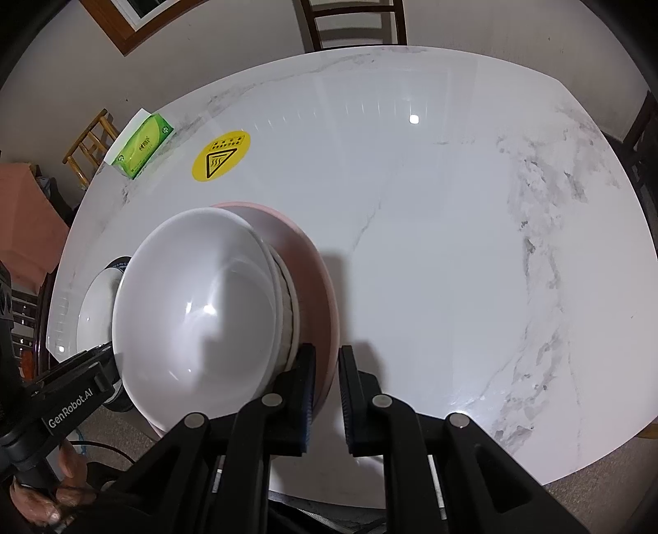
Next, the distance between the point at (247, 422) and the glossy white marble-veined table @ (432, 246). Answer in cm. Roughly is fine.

It's about 19 cm.

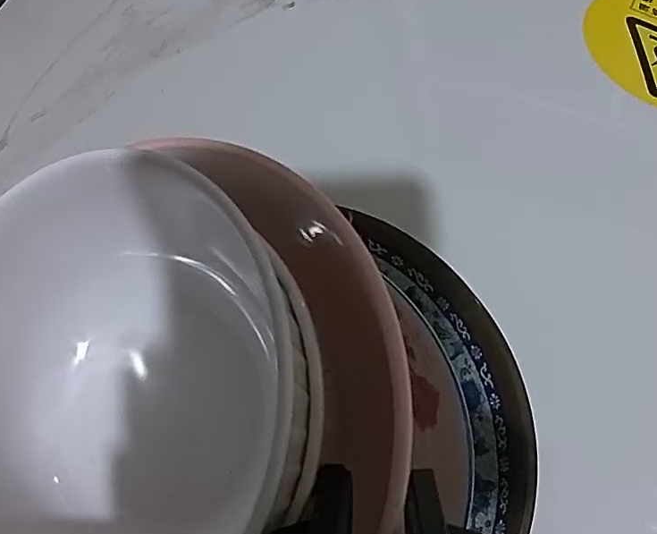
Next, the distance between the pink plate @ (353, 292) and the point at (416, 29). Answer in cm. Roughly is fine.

It's about 20 cm.

